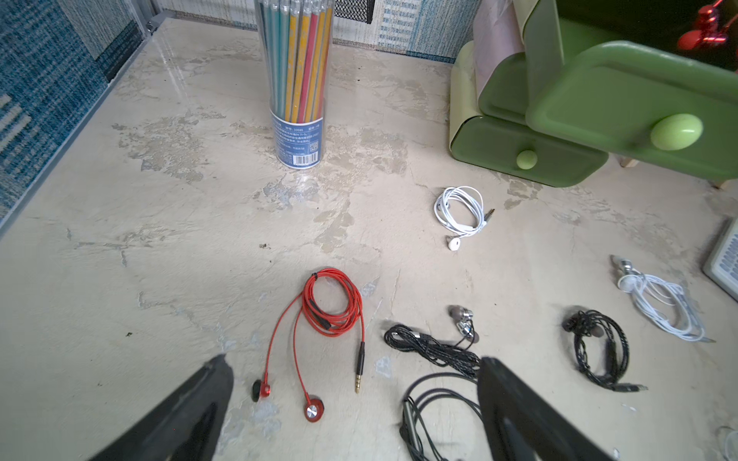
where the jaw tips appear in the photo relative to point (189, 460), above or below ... above
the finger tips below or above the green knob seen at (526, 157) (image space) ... below
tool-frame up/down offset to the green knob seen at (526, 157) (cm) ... 0.6 up
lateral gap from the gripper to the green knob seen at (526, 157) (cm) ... 23.0 to the right
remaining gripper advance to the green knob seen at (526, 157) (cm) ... 28.7
